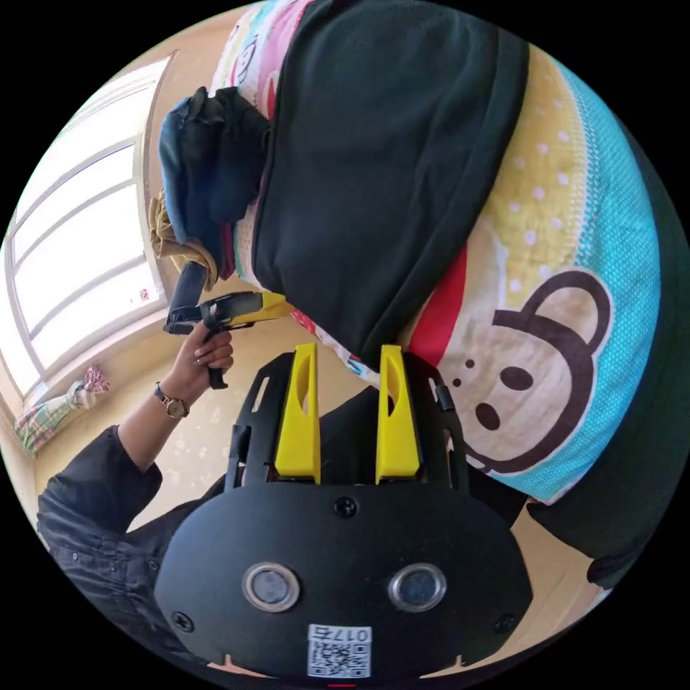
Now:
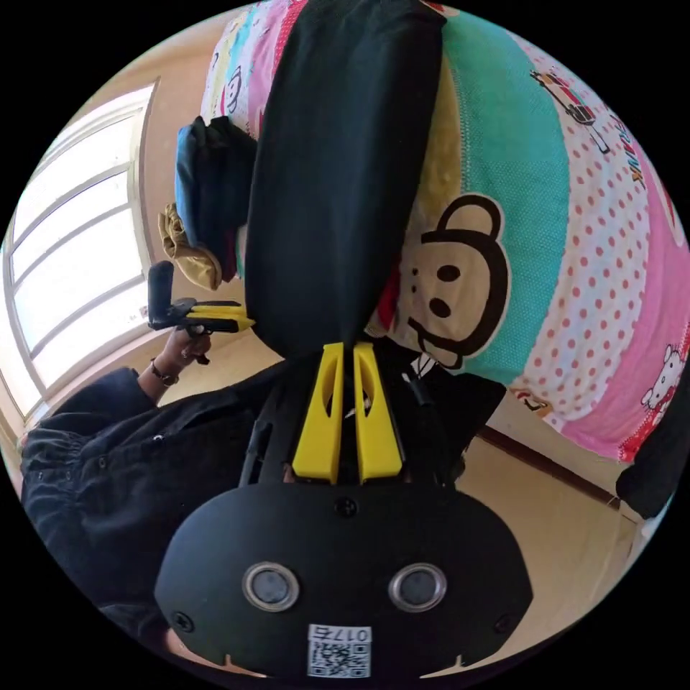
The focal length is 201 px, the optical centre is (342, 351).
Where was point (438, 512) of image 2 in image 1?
on the gripper
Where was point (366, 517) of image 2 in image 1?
on the gripper
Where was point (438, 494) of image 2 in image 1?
on the gripper
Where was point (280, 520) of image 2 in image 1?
on the gripper
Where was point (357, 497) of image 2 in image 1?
on the gripper
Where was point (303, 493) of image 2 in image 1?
on the gripper
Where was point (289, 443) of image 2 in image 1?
on the gripper
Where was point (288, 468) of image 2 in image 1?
on the gripper
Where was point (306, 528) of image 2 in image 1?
on the gripper
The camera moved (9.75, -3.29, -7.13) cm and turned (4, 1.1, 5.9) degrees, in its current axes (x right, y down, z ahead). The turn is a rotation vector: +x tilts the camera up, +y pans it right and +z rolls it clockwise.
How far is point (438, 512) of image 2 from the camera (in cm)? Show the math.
Match in image 1: it moves with the camera, so can't triangulate
Estimated depth ≈ 4.0 cm
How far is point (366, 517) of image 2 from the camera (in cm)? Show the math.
Match in image 1: it moves with the camera, so can't triangulate
Estimated depth ≈ 4.1 cm
